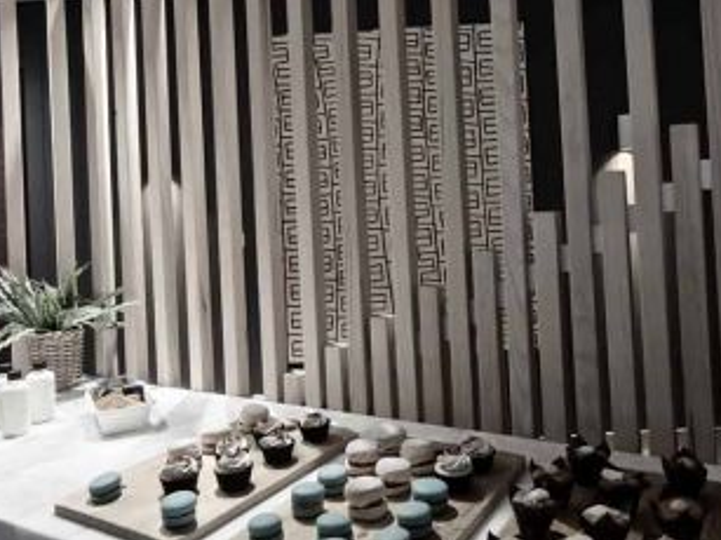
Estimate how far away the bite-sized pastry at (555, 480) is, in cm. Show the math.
Endpoints: (560, 458), (560, 508)
Physical size ≈ 7.7 cm
Size in pixels = 508 - 458 = 50 px
Focal length ≈ 720 px
Depth = focal length × physical size / size in pixels = 720 × 7.7 / 50 = 110.9 cm
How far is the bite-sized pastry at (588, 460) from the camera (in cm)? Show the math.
Endpoints: (580, 434), (580, 484)
Physical size ≈ 8.2 cm
Size in pixels = 484 - 434 = 50 px
Depth = focal length × physical size / size in pixels = 720 × 8.2 / 50 = 118.1 cm
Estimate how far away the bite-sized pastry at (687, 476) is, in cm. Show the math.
Endpoints: (684, 446), (684, 497)
Physical size ≈ 8.0 cm
Size in pixels = 497 - 446 = 51 px
Depth = focal length × physical size / size in pixels = 720 × 8.0 / 51 = 112.9 cm
